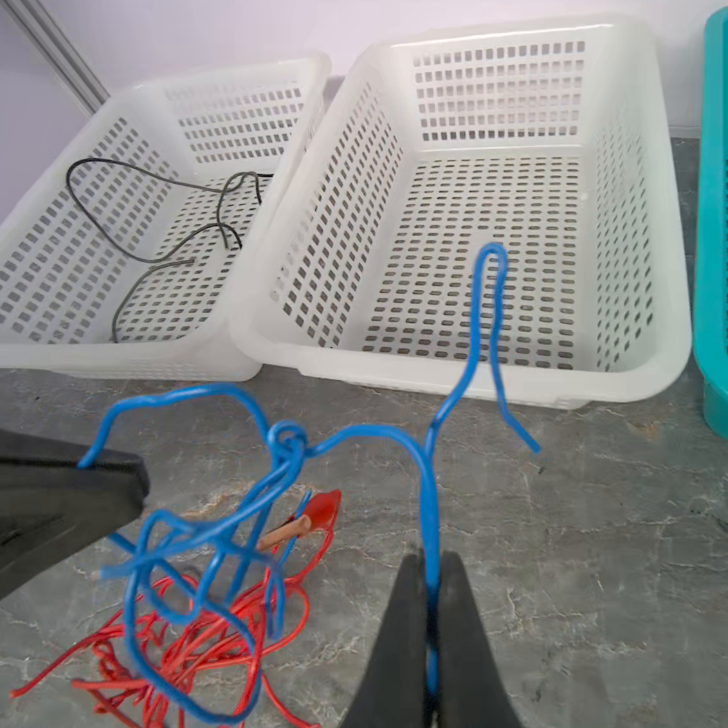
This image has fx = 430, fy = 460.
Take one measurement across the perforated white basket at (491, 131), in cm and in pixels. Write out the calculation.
Actual span ≈ 26.1 cm
Opposite edges: (269, 239), (677, 202)
Span in the image = √((677 − 269)² + (239 − 202)²) = 410 px
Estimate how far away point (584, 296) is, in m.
0.35
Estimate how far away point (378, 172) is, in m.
0.43
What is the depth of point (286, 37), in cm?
53.3
